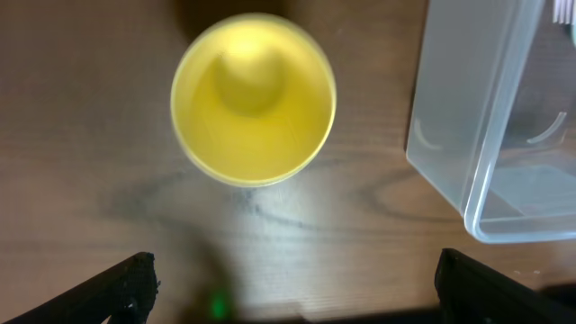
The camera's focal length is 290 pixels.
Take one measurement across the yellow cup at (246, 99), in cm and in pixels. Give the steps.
Actual span ≈ 7.4 cm
Edge pixels: (171, 99), (335, 99)
Apparent span = 335 - 171 = 164 px
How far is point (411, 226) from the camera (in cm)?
29.2
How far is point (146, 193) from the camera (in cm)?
22.9
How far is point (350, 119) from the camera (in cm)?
23.4
